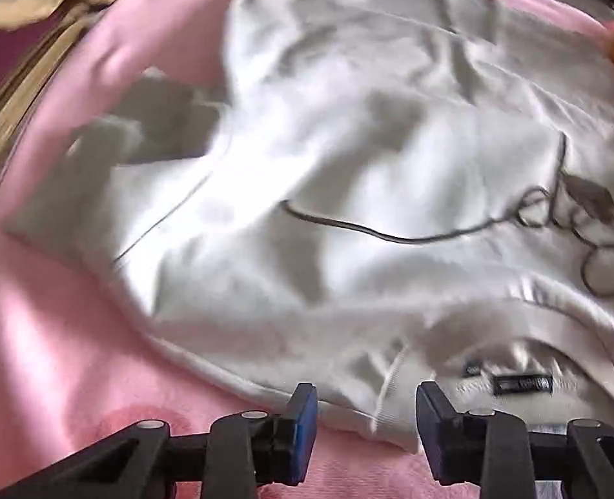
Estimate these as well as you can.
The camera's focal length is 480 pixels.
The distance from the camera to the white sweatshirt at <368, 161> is 11.5 in.
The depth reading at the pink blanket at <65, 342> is 7.9 in.
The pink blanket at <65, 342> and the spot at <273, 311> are 4.0 in apart.
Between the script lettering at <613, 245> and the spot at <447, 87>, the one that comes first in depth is the script lettering at <613, 245>.
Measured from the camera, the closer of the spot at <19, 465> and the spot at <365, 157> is the spot at <19, 465>.
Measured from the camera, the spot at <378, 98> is 13.1 in away.
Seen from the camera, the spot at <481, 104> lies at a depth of 14.0 in.
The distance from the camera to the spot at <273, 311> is 8.8 in.
